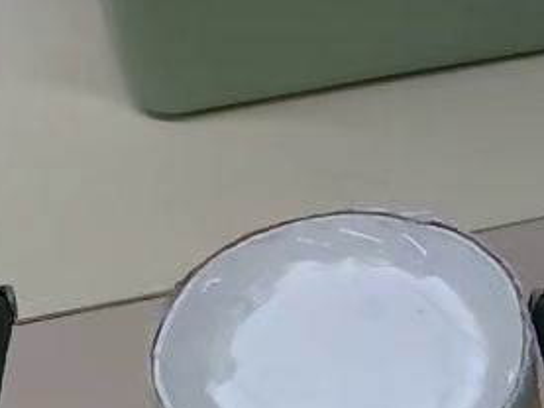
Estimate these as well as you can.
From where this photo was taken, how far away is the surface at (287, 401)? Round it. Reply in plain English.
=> Roughly 0.10 meters.
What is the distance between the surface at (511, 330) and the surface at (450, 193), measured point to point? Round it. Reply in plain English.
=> Around 0.17 meters, point to point.
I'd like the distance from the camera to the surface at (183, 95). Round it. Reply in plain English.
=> The depth is 0.30 meters.
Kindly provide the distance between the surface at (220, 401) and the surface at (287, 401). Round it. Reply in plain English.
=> Just about 0.01 meters.
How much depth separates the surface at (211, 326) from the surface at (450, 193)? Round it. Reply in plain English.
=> 0.16 meters, approximately.
